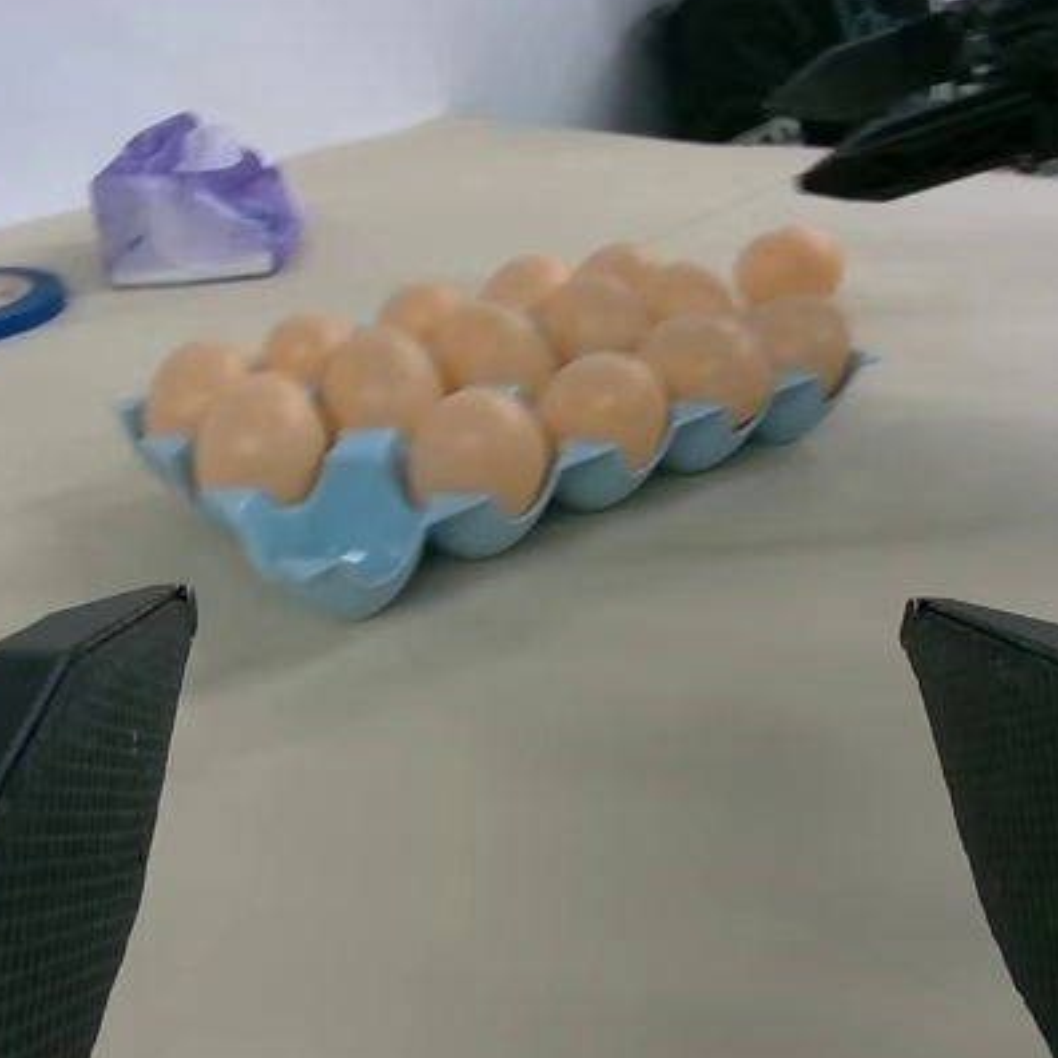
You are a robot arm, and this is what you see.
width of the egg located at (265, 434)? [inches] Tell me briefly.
For the egg located at (265, 434), the width is 1.4 inches.
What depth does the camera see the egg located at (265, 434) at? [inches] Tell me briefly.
The egg located at (265, 434) has a depth from the camera of 12.0 inches.
